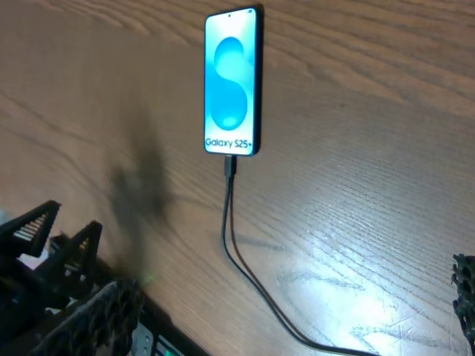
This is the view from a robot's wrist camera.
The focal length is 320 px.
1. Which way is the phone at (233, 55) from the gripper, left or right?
Hmm, left.
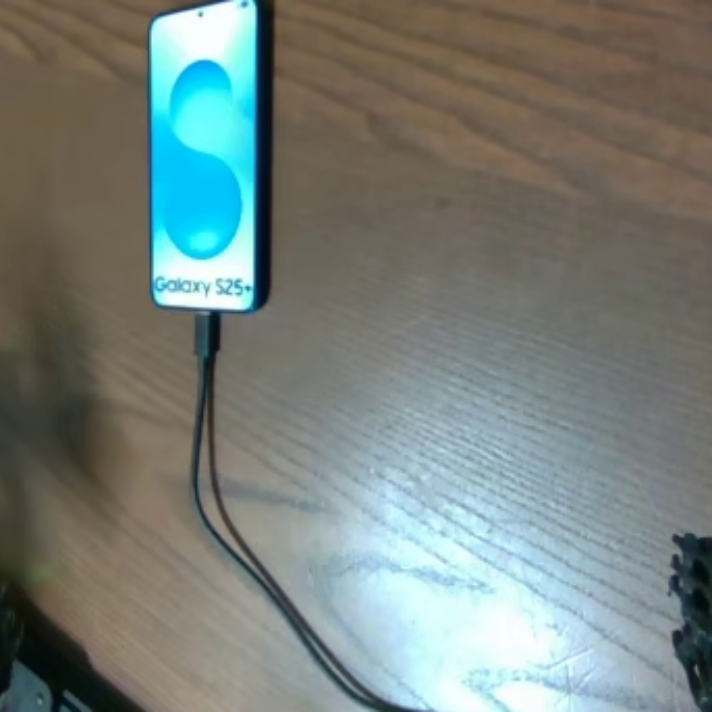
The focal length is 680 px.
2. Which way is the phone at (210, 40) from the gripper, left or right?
Hmm, left.
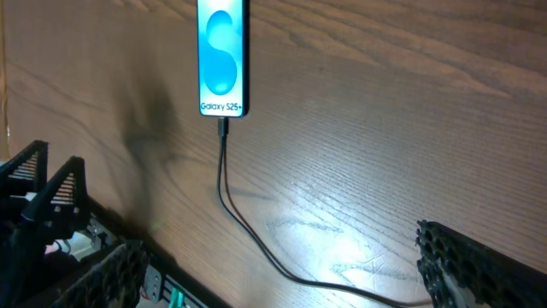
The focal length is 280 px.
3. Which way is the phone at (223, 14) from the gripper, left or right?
Hmm, left.
